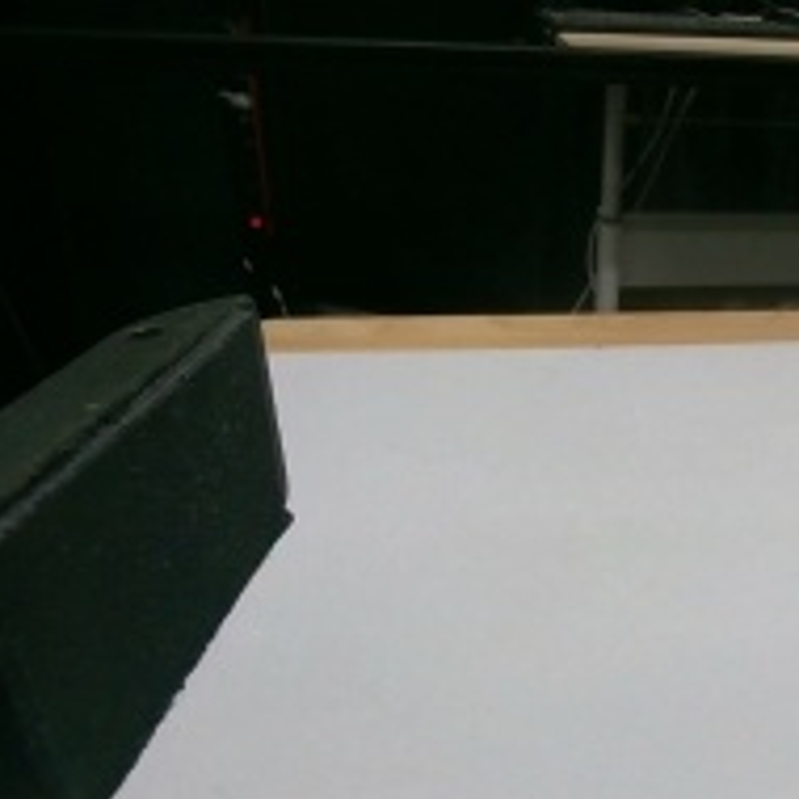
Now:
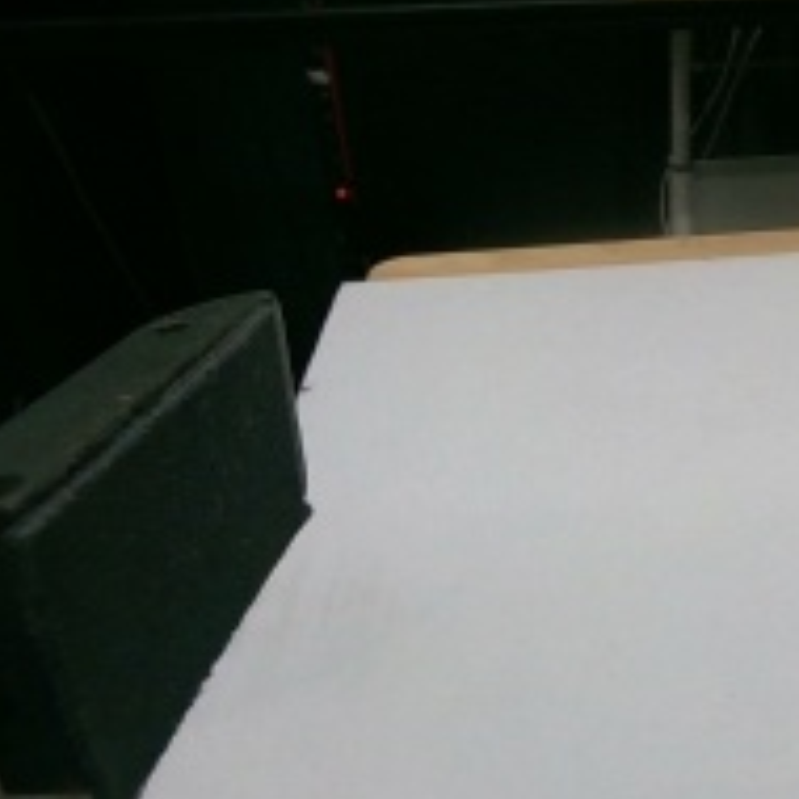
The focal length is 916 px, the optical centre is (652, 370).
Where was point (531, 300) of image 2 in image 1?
[403, 382]
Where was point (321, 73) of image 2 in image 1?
[242, 97]
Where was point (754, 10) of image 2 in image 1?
[687, 71]
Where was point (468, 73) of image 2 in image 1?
[398, 109]
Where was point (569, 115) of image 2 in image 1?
[500, 159]
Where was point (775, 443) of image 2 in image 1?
[652, 583]
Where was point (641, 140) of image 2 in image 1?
[572, 190]
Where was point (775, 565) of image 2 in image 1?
[632, 758]
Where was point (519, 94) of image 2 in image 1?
[449, 135]
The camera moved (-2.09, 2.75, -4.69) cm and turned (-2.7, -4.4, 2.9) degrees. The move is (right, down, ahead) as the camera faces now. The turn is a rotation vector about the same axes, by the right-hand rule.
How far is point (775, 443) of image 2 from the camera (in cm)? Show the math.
Match in image 1: (652, 583)
Lens distortion: small
Corrected for the turn = (652, 583) rotated by (2.7, 4.4, -2.9) degrees = (732, 537)
Disparity in y = 537 − 443 = 94 px
Pixels from centre = 537 − 370 = 167 px
Depth = (focal length × move down − pixels from centre × move ahead) ÷ disparity = (916 × 2.75 − 167 × (-4.69)) ÷ 94 = (2519 − (-783.23)) ÷ 94 = 3302.23 ÷ 94 = 35.1 cm
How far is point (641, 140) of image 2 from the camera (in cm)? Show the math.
Match in image 1: (572, 190)
Lens distortion: small
Corrected for the turn = (572, 190) rotated by (2.7, 4.4, -2.9) degrees = (632, 148)
Disparity in x = 632 − 641 = -9 px, too small to triangulate
Depth by eye ≈ 200.4 cm
